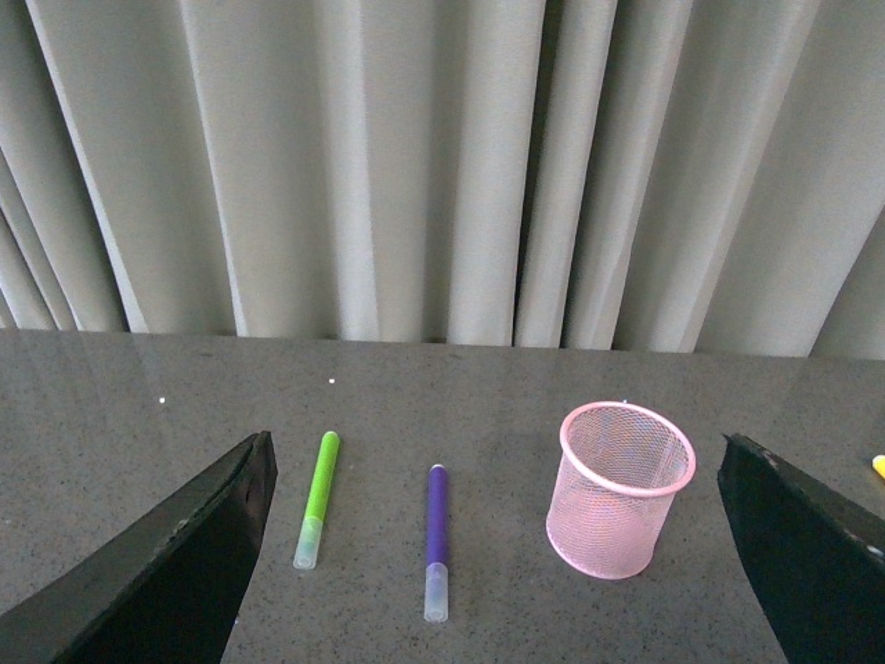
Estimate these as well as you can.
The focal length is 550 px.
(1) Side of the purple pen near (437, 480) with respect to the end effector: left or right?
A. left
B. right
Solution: A.
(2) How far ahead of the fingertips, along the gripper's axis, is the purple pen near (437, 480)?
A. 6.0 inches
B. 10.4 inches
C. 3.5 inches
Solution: B.
